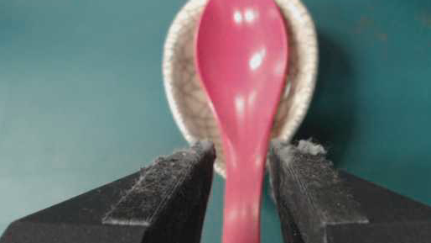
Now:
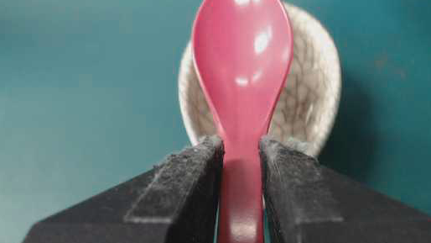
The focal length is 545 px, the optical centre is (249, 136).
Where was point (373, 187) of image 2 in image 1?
[355, 153]
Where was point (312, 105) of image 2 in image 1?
[292, 78]
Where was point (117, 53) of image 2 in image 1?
[105, 31]
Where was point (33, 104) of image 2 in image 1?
[29, 89]
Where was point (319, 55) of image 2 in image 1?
[297, 28]
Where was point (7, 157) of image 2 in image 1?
[11, 143]
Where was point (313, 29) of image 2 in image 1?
[289, 2]
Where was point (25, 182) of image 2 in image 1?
[30, 167]
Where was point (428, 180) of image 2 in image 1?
[407, 144]
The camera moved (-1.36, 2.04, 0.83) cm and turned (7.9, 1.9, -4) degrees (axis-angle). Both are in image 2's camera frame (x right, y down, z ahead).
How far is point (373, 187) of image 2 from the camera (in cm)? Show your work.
In image 1: (355, 153)
Lens distortion: small
Corrected for the turn = (355, 153) rotated by (-7.9, -1.9, 4) degrees = (334, 235)
Parallax in y = 235 - 187 = 48 px
Pixels from centre = 235 - 136 = 99 px
Depth = (focal length × move down - pixels from centre × move ahead) / parallax = (545 × 2.04 - 99 × 0.83) / 48 = (1111.8 - 82.17) / 48 = 1029.63 / 48 = 21.5 cm
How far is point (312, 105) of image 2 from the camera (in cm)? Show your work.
In image 1: (292, 78)
Lens distortion: small
Corrected for the turn = (292, 78) rotated by (-7.9, -1.9, 4) degrees = (275, 156)
Parallax in y = 156 - 105 = 51 px
Pixels from centre = 156 - 136 = 20 px
Depth = (focal length × move down - pixels from centre × move ahead) / parallax = (545 × 2.04 - 20 × 0.83) / 51 = (1111.8 - 16.6) / 51 = 1095.2 / 51 = 21.5 cm
